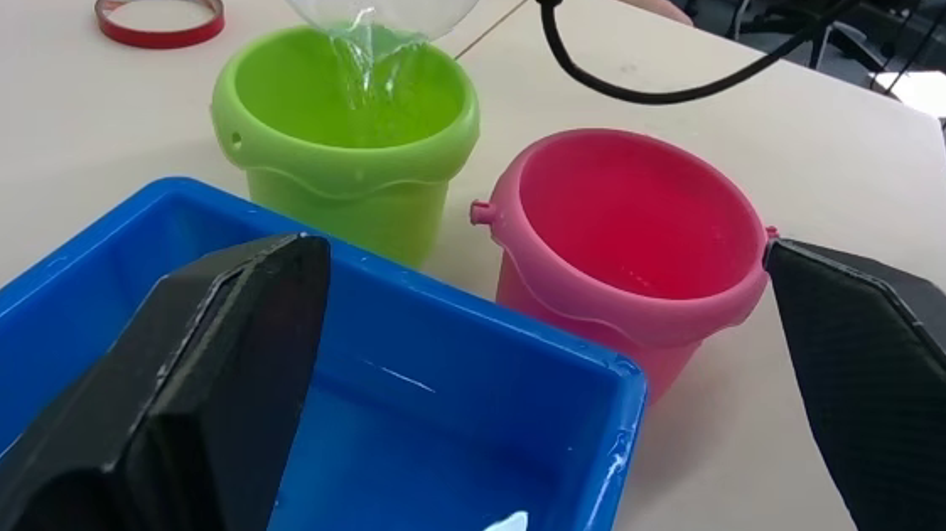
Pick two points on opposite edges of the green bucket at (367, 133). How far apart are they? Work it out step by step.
Physical size: about 11.4 cm
Edge pixels: (220, 74), (458, 171)
Apparent size = sqrt((458 - 220)^2 + (171 - 74)^2) = 257 px
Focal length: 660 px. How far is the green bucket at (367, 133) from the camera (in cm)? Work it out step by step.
Depth = focal length * physical size / apparent size = 660 * 11.4 / 257 = 29.3 cm
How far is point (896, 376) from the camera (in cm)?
6.9
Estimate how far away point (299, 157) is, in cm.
27.4
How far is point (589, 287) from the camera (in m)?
0.24
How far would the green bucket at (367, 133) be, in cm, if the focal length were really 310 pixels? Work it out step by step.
Depth = focal length * physical size / apparent size = 310 * 11.4 / 257 = 13.8 cm
